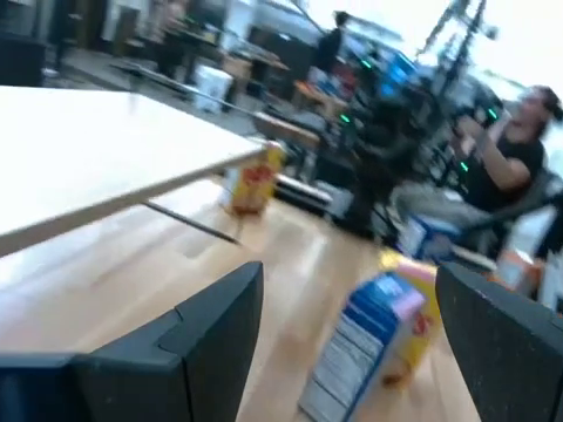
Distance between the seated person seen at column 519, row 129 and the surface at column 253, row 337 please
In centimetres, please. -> The distance is about 230.9 centimetres.
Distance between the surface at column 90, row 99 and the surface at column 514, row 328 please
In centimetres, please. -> The distance is about 46.5 centimetres.
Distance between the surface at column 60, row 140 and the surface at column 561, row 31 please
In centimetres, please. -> The distance is about 482.0 centimetres.
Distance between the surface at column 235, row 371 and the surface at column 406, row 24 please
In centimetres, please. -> The distance is about 480.7 centimetres.
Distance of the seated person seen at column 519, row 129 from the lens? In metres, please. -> Roughly 1.942 metres from the viewpoint.
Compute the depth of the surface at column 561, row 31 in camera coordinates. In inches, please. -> Maybe 141.4 inches.
